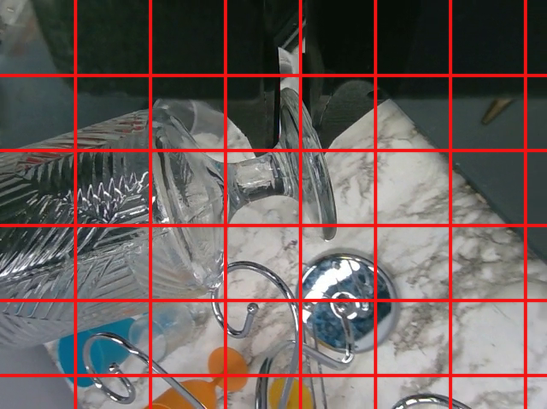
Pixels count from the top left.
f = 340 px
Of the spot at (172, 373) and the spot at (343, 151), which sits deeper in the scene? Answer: spot at (172, 373)
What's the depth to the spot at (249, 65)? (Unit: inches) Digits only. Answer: 1.3
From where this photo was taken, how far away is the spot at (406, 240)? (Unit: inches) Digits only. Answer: 17.7
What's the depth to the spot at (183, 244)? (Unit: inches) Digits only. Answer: 3.7
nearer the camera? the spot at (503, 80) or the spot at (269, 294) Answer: spot at (503, 80)
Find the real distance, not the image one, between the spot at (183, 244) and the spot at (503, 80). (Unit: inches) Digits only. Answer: 3.2
